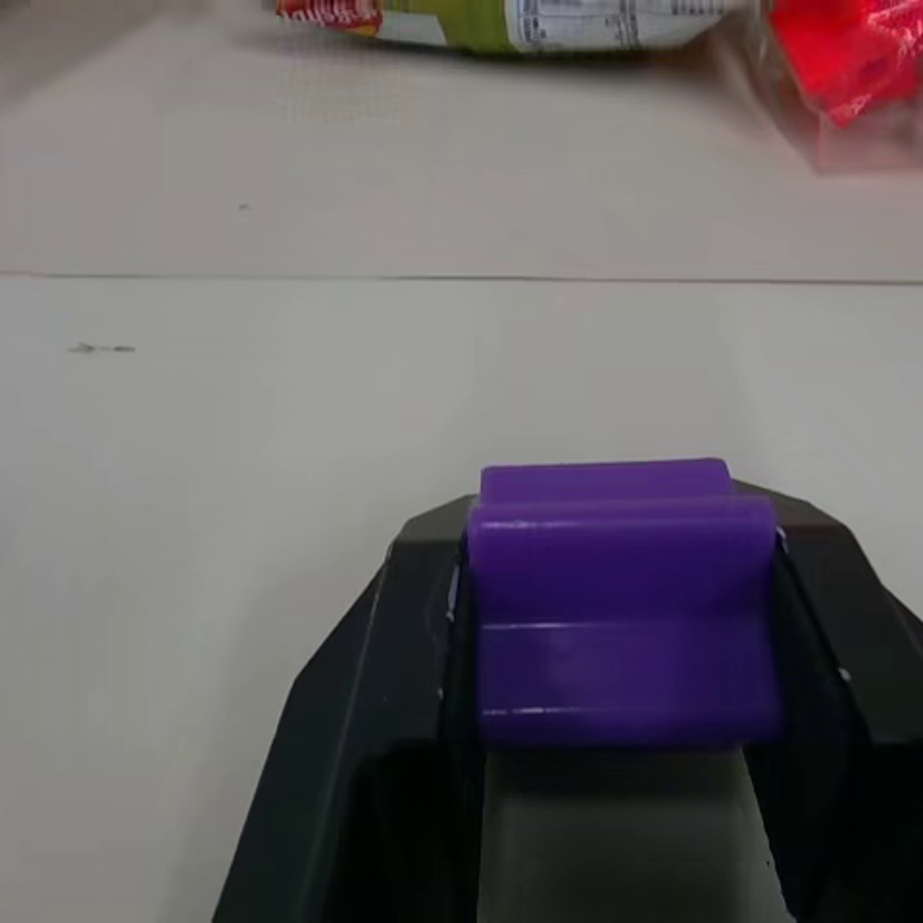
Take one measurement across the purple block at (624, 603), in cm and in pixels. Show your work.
Actual span ~ 3.0 cm
Edges: (623, 465), (626, 745)
Span in the image = sqrt((626 - 623)**2 + (745 - 465)**2) = 280 px
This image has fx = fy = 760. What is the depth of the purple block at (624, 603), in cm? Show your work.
Depth = focal length * actual span / span in the image = 760 * 3.0 / 280 = 8.1 cm
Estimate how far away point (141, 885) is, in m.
0.081
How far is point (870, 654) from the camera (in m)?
0.061
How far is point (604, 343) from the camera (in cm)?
15.1
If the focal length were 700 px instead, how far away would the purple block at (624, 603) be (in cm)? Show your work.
Depth = focal length * actual span / span in the image = 700 * 3.0 / 280 = 7.5 cm
